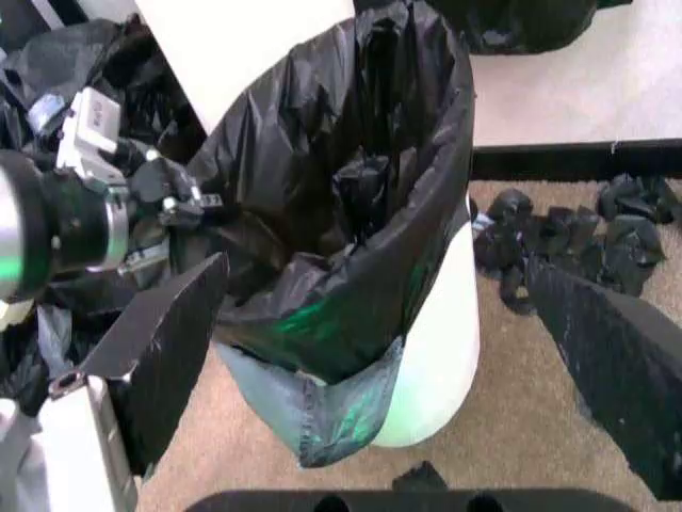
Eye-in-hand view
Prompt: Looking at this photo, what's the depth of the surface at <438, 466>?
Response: About 41 cm.

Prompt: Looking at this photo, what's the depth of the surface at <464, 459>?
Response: About 40 cm.

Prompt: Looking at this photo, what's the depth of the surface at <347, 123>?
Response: About 35 cm.

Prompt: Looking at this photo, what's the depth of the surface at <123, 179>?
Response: About 25 cm.

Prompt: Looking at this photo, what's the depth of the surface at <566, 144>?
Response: About 50 cm.

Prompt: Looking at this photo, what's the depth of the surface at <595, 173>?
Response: About 51 cm.

